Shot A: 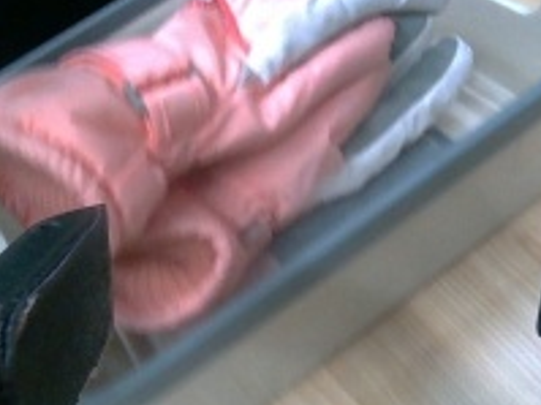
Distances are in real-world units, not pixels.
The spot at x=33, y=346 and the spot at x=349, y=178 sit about 192 mm from each other.
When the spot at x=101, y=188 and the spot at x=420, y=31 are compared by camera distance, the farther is the spot at x=420, y=31.
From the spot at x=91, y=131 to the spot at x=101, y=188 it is 16 mm.
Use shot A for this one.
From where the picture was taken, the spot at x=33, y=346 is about 68 mm away.
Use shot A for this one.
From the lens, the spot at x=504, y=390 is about 227 mm away.
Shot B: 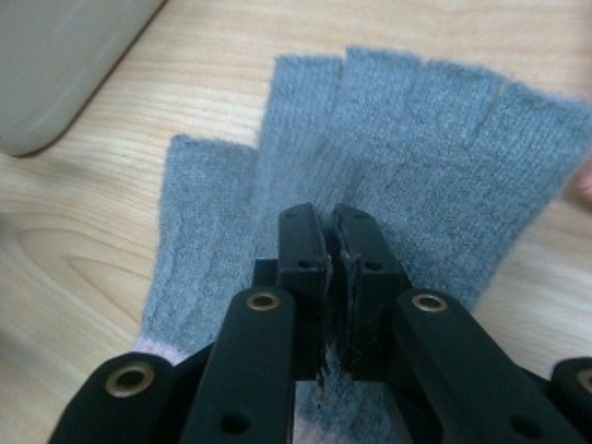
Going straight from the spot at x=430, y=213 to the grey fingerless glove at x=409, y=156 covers 15 mm.
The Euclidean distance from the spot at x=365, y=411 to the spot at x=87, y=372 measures 117 mm.
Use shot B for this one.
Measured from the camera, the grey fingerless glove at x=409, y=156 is 94 mm away.
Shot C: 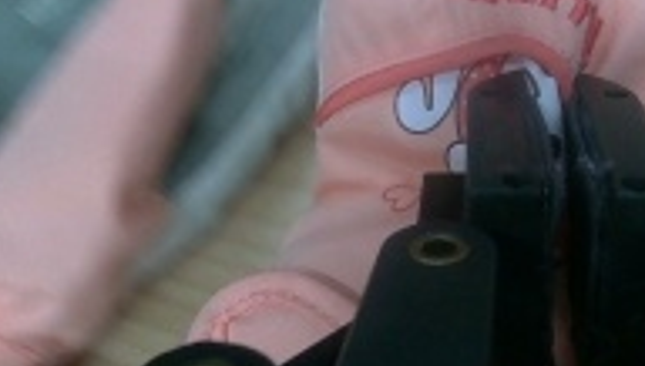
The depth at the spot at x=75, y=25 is 217 mm.
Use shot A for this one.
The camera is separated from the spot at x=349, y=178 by 249 mm.
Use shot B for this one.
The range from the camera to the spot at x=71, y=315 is 165 mm.
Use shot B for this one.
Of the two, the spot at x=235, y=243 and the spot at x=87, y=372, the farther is the spot at x=87, y=372.
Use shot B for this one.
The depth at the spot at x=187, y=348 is 105 mm.
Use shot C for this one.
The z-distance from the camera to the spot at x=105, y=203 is 176 mm.
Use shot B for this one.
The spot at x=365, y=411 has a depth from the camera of 86 mm.
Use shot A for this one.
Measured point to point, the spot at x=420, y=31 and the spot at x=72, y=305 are 220 mm apart.
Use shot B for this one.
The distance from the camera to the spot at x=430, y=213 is 89 mm.
